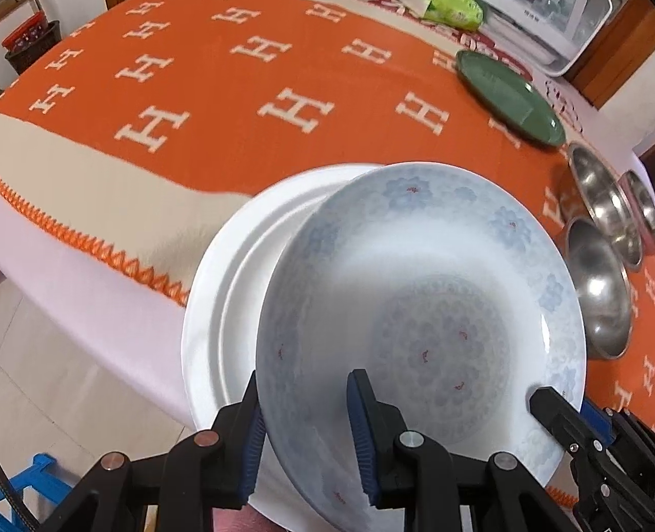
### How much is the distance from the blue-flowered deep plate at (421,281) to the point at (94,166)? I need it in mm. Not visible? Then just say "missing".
Roughly 236 millimetres

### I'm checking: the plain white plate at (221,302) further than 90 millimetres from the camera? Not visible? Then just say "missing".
Yes

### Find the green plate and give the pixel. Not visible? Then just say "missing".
(508,102)

